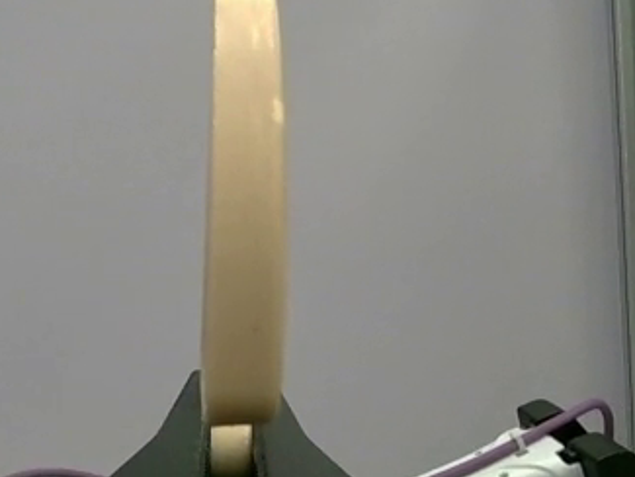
<question>Which of the hook @ (245, 194) or the spot at pixel (481, 362) is the shorter distance from the camera?</question>
<answer>The hook @ (245, 194)</answer>
<question>So how far away from us is the spot at pixel (53, 284) in this picture, in centimetres?</question>
<answer>Roughly 75.2 cm</answer>
<question>How far from the camera would you say the spot at pixel (106, 360) is, in centimetres?</question>
<answer>Roughly 76.3 cm</answer>
<question>The spot at pixel (305, 474) or the spot at pixel (622, 94): which one is farther away from the camera?</question>
<answer>The spot at pixel (622, 94)</answer>
<question>please estimate depth for the spot at pixel (229, 362)
(Unit: centimetres)</question>
<answer>Roughly 8.7 cm</answer>
<question>Please report the distance between the lens and the spot at pixel (55, 448). (Unit: centimetres)</question>
<answer>Roughly 77.9 cm</answer>
<question>What distance separates the spot at pixel (229, 362) from the hook @ (245, 194), in centimetres?</question>
<answer>Roughly 1.9 cm</answer>
